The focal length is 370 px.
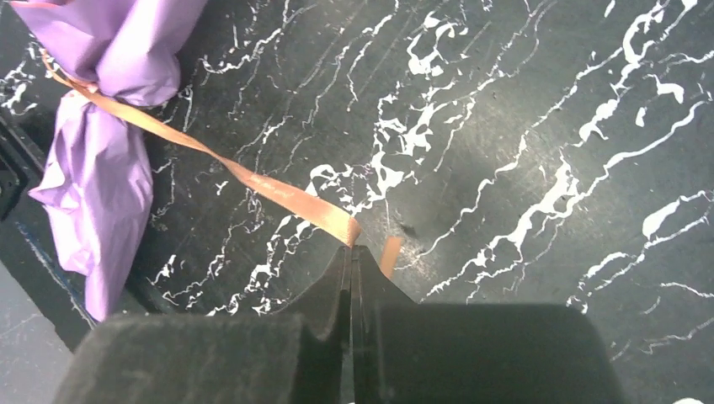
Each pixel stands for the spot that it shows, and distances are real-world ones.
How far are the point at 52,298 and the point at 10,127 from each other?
0.643ft

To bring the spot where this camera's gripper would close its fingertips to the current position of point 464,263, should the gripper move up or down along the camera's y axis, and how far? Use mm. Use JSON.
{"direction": "down", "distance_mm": 23}

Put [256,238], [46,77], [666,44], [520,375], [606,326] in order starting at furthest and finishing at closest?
[46,77], [256,238], [606,326], [666,44], [520,375]

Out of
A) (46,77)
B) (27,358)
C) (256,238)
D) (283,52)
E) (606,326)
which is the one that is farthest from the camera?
(27,358)

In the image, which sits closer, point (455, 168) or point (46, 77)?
point (455, 168)

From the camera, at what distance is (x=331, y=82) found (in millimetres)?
281

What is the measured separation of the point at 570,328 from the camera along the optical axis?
3.2 cm

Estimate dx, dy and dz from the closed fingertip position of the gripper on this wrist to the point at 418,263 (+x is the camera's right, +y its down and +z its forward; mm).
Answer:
(48, 25, 125)

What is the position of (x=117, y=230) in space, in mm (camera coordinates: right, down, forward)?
(-201, 20, 303)

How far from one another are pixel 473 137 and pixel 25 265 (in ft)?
1.653

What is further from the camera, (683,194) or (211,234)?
(211,234)

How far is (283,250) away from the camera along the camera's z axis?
0.309 m

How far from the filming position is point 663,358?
0.232 metres

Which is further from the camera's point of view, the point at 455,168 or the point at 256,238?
the point at 256,238

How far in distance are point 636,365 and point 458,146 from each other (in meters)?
0.186

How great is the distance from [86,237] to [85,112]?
10.2 cm

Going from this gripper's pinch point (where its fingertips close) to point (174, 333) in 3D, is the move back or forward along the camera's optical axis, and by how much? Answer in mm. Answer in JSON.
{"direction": "back", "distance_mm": 117}

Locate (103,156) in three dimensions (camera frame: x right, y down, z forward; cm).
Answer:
(-20.5, -4.0, 29.3)

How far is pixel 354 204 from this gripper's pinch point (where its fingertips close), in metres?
0.138

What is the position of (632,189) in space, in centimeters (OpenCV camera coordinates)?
(17.3, -1.0, 22.7)

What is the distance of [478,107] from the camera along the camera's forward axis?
9.85 inches

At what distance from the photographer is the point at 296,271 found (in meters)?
0.308

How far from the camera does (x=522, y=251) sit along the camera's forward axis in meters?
0.251

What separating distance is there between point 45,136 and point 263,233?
0.925 ft

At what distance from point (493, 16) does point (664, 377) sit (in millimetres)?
260

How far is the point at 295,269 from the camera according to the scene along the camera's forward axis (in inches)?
12.12

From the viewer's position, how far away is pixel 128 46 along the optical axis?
0.257 m
